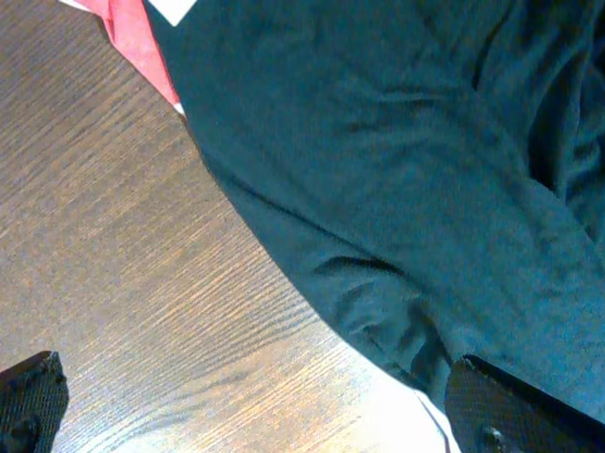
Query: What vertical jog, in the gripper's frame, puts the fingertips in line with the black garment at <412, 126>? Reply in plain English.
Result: For the arm to point straight at the black garment at <412, 126>, its up/down shift in the tool frame is 24 mm up.
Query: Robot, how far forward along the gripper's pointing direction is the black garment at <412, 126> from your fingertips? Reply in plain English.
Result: The approach depth from the fingertips to the black garment at <412, 126> is about 175 mm.
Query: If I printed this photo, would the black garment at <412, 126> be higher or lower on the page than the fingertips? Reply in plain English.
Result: In the photo, the black garment at <412, 126> appears higher than the fingertips.
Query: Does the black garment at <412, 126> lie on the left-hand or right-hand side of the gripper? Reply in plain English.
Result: From the hand's current position, the black garment at <412, 126> is to the right.
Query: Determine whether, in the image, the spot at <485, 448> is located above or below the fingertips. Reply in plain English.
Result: In the image, the spot at <485, 448> is below the fingertips.
